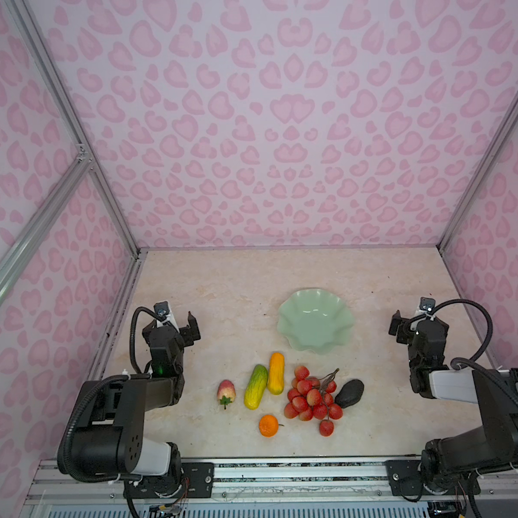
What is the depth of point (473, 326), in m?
1.065
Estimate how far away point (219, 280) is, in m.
1.141
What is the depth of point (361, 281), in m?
1.137
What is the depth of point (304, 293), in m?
1.031
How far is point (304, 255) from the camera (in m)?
1.217
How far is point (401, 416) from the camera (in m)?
0.843
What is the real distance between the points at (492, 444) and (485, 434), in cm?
1.8
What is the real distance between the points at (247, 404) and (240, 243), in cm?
63.2
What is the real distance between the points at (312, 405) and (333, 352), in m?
0.196
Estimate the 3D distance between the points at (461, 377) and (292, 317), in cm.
51.6
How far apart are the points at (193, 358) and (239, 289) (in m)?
0.281
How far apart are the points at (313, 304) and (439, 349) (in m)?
0.396
